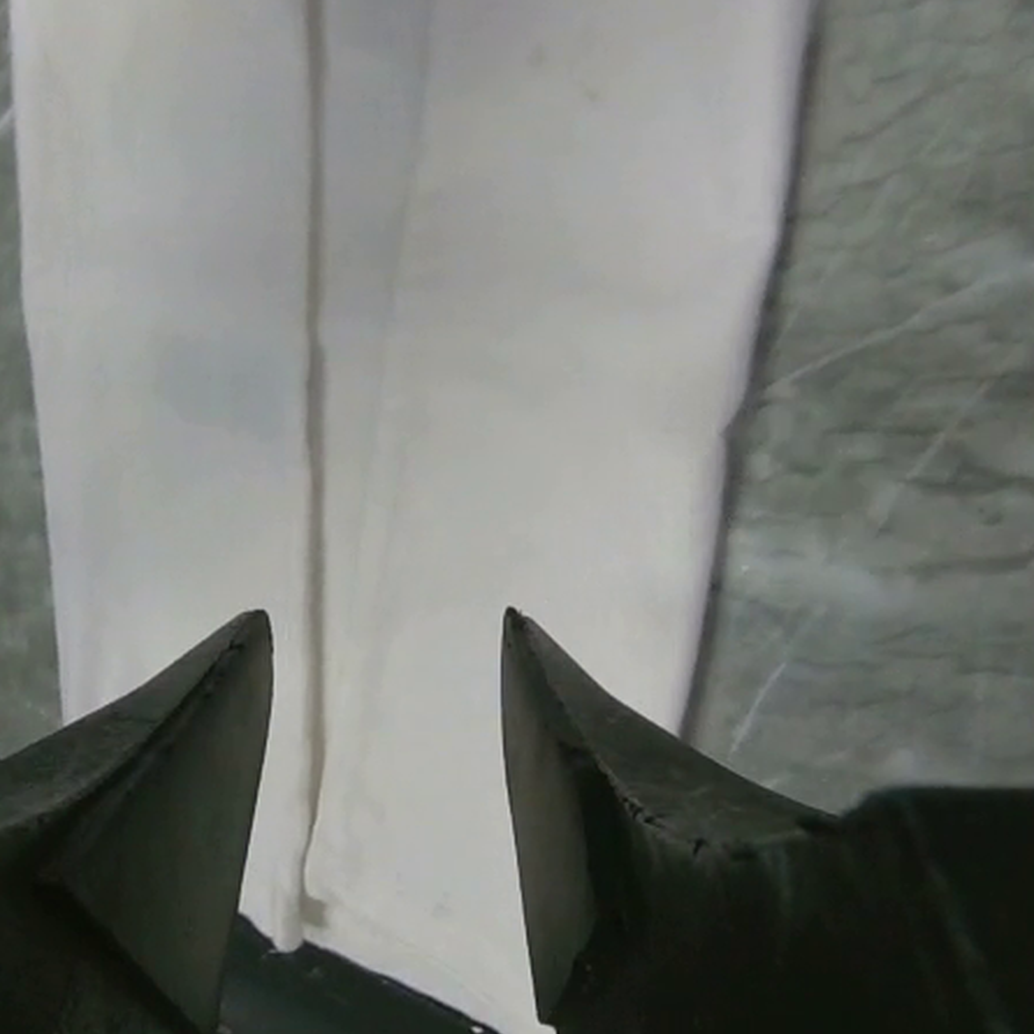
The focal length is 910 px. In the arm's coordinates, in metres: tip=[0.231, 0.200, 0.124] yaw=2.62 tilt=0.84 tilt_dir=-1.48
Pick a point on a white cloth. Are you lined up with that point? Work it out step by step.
White cloth: pixel (513, 214)
Where the gripper would land if lowered vertically: (627, 516)
Error right in the image: about -0.034 m
Error up in the image: about 0.077 m
Image right, in the arm's axes = (cos(yaw), sin(yaw)) = (cos(2.62), sin(2.62)) = (-0.867, 0.498)
Image up, in the arm's axes = (-sin(yaw), cos(yaw)) = (-0.498, -0.867)
Move = error right * image right + error up * image up = -0.034 * (-0.867, 0.498) + 0.077 * (-0.498, -0.867) = (-0.009, -0.084) m
New position = tip + move = (0.231, 0.200) + (-0.009, -0.084) = (0.222, 0.116) m
Distance to move = sqrt((-0.009)^2 + (-0.084)^2) = 0.084 m
Lined up (within 0.02 m)? 0.084 >= 0.02, so no
